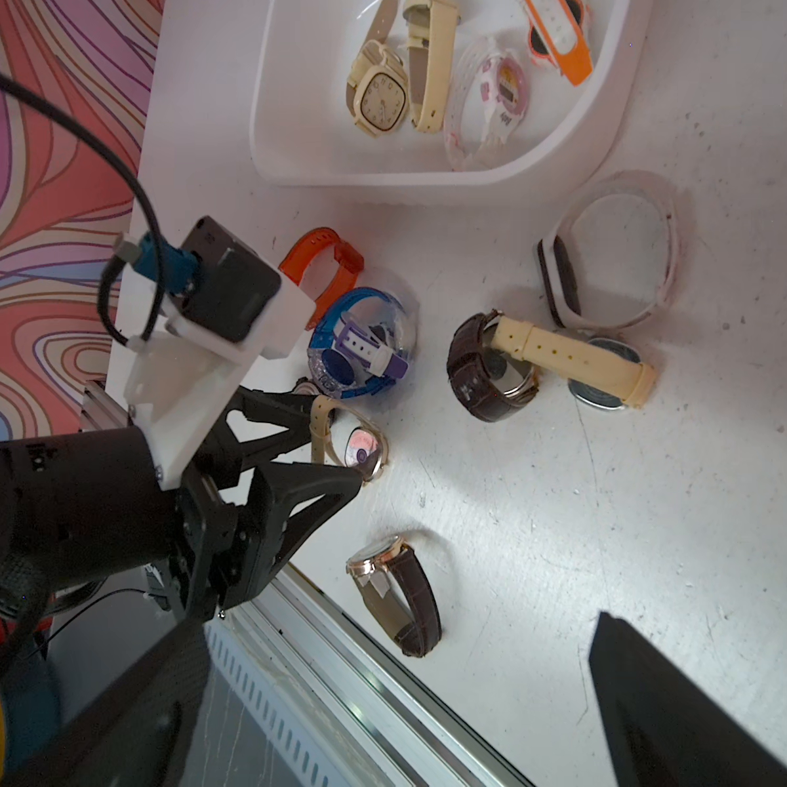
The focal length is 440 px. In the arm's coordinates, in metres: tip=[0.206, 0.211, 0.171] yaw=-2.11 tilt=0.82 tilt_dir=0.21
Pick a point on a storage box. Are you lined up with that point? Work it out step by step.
Storage box: pixel (266, 123)
Going straight down, the gripper lands at: (599, 526)
Offset right in the picture ≈ -0.210 m
Offset up in the picture ≈ 0.260 m
Picture right, in the arm's axes = (cos(yaw), sin(yaw)) = (cos(-2.11), sin(-2.11)) = (-0.513, -0.858)
Picture up, in the arm's axes = (-sin(yaw), cos(yaw)) = (0.858, -0.513)
Move = offset right × picture right + offset up × picture up = -0.210 × (-0.513, -0.858) + 0.260 × (0.858, -0.513) = (0.331, 0.047) m
Target = tip + move = (0.206, 0.211) + (0.331, 0.047) = (0.537, 0.258) m
Distance to move = √(0.331² + 0.047²) = 0.334 m
Lined up (within 0.02 m)? 0.334 ≥ 0.02, so no
